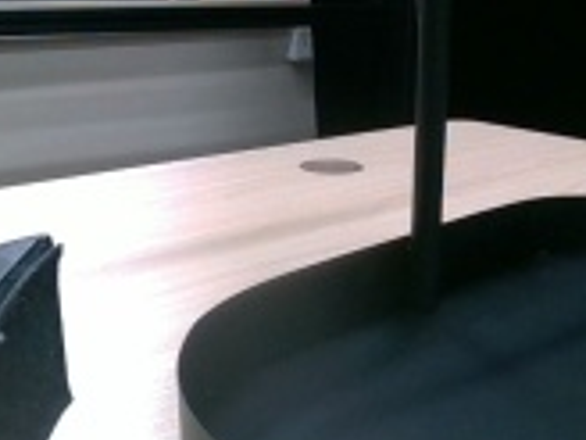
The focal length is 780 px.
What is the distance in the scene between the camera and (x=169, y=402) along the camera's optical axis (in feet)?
0.87

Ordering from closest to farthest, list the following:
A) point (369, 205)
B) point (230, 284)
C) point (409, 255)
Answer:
point (409, 255) → point (230, 284) → point (369, 205)

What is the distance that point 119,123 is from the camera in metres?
1.60

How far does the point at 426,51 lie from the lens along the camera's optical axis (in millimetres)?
295

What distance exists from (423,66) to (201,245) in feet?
0.56

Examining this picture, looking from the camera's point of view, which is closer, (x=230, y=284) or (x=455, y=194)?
(x=230, y=284)

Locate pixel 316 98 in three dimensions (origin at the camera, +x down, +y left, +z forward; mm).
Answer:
(-271, -52, 1741)

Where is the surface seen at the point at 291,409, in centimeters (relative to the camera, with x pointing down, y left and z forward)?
(6.2, 0.1, 25.3)

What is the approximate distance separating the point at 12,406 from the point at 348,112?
1.64 metres

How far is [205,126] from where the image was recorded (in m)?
1.72

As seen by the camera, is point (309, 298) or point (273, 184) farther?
point (273, 184)

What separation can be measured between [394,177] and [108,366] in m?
0.32

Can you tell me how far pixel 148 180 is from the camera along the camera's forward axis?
54.8cm

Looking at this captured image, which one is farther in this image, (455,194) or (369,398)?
(455,194)

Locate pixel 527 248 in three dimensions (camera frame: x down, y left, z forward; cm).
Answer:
(1.4, -11.3, 37.7)

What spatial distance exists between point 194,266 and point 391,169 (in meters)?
0.23

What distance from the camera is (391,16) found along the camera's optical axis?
1.58 metres

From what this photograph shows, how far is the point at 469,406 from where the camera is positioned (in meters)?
0.26

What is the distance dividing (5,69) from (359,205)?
1.16 m

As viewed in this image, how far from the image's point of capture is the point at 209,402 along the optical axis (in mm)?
244

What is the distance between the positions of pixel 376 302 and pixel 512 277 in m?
0.08

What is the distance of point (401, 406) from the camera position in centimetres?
25.6

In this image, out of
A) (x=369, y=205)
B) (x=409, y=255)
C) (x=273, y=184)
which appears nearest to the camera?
(x=409, y=255)
